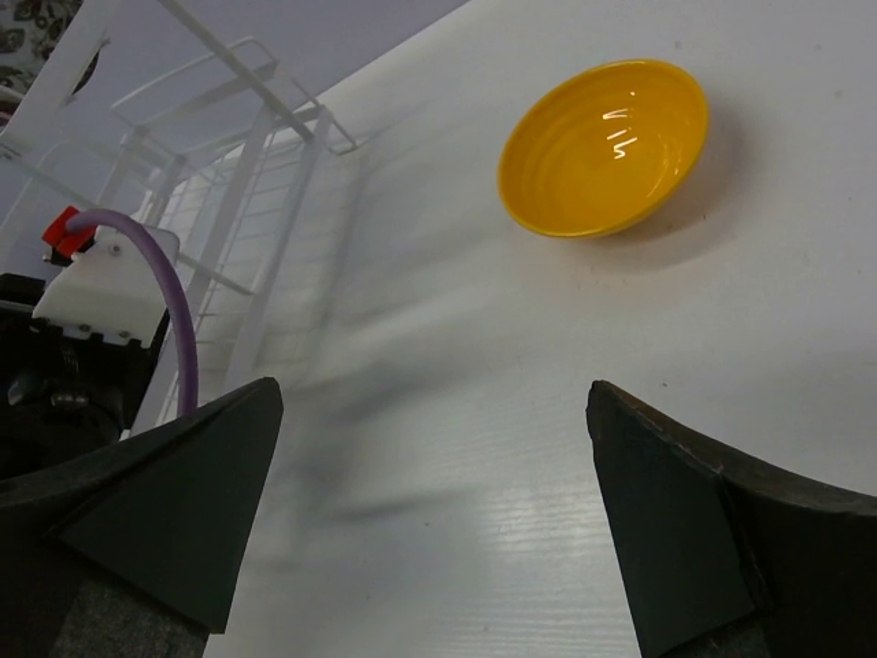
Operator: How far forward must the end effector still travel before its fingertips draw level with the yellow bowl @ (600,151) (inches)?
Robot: Approx. 9.4 in.
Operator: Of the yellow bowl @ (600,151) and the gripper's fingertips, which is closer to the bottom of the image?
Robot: The gripper's fingertips.
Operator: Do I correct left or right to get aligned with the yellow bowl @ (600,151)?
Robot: Right.
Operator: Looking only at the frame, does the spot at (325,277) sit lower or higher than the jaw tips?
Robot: Higher.
